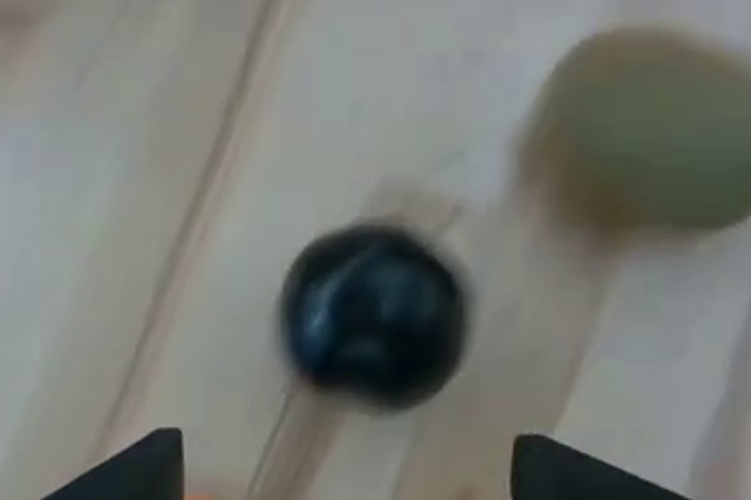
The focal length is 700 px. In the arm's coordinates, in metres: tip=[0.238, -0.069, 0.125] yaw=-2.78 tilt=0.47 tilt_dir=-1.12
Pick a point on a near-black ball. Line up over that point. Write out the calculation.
Near-black ball: at (377, 313)
Going straight down, the gripper lands at: (336, 441)
Error right in the image ≈ 0.012 m
Error up in the image ≈ 0.036 m
Image right, in the arm's axes = (cos(yaw), sin(yaw)) = (cos(-2.78), sin(-2.78)) = (-0.935, -0.354)
Image up, in the arm's axes = (-sin(yaw), cos(yaw)) = (0.354, -0.935)
Move = error right * image right + error up * image up = 0.012 * (-0.935, -0.354) + 0.036 * (0.354, -0.935) = (0.002, -0.038) m
Target = tip + move = (0.238, -0.069) + (0.002, -0.038) = (0.240, -0.107) m
Distance to move = sqrt(0.002^2 + (-0.038)^2) = 0.038 m
Lined up before moving (within 0.02 m)? 0.038 >= 0.02, so no
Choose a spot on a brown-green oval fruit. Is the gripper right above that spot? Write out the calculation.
Brown-green oval fruit: at (666, 129)
Going straight down, the gripper lands at: (336, 441)
Error right in the image ≈ 0.090 m
Error up in the image ≈ 0.085 m
Image right, in the arm's axes = (cos(yaw), sin(yaw)) = (cos(-2.78), sin(-2.78)) = (-0.935, -0.354)
Image up, in the arm's axes = (-sin(yaw), cos(yaw)) = (0.354, -0.935)
Move = error right * image right + error up * image up = 0.090 * (-0.935, -0.354) + 0.085 * (0.354, -0.935) = (-0.054, -0.111) m
Target = tip + move = (0.238, -0.069) + (-0.054, -0.111) = (0.184, -0.180) m
Distance to move = sqrt((-0.054)^2 + (-0.111)^2) = 0.123 m
Lined up (within 0.02 m)? 0.123 >= 0.02, so no
